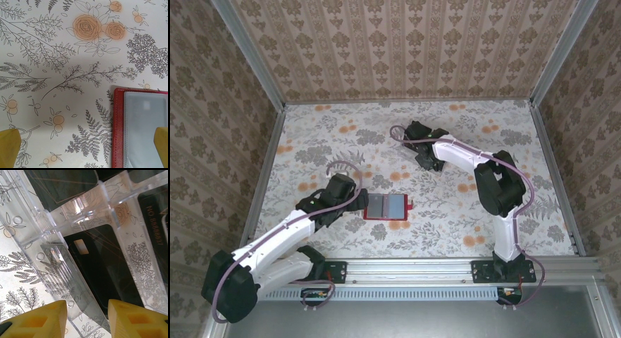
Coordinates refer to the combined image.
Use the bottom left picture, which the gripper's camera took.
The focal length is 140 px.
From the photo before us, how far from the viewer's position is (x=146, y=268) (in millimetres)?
179

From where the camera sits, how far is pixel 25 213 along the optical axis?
11.8cm

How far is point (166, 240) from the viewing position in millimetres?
77

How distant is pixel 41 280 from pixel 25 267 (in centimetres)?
2.0

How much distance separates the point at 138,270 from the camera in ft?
0.57

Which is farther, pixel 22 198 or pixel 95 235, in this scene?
pixel 22 198

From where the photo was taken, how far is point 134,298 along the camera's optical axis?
0.09 meters

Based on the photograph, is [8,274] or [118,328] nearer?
[118,328]

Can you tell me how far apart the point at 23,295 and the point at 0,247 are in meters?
0.05

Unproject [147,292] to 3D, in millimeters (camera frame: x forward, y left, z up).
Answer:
(187, -88, -54)

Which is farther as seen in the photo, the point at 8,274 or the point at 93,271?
the point at 8,274

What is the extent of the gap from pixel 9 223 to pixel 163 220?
0.12 m

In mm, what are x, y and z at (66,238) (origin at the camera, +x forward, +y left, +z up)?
(96, 12, 11)

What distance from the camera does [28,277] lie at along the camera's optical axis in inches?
5.07

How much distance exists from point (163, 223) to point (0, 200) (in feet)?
0.39

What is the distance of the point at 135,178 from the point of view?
71 millimetres

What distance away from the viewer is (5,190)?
0.11 m

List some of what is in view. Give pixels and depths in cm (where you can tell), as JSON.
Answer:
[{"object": "credit cards", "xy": [102, 271], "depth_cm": 9.1}, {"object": "tray", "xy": [88, 219]}]
